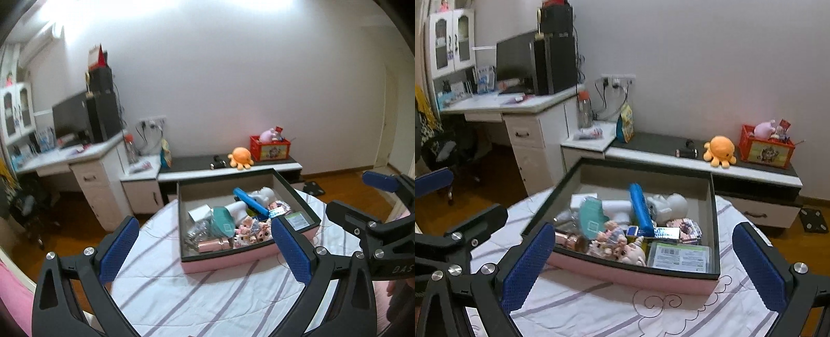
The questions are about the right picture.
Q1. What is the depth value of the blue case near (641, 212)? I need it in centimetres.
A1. The camera sees the blue case near (641, 212) at a depth of 30.9 cm.

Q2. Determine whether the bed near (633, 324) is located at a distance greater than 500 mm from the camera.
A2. no

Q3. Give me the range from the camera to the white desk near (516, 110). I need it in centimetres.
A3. In camera coordinates, the white desk near (516, 110) has a depth of 106.8 cm.

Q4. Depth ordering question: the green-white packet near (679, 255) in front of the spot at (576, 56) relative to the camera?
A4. yes

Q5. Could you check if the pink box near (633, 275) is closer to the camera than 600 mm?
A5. yes

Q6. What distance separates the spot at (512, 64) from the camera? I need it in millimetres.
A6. The spot at (512, 64) appears at a camera distance of 1364 mm.

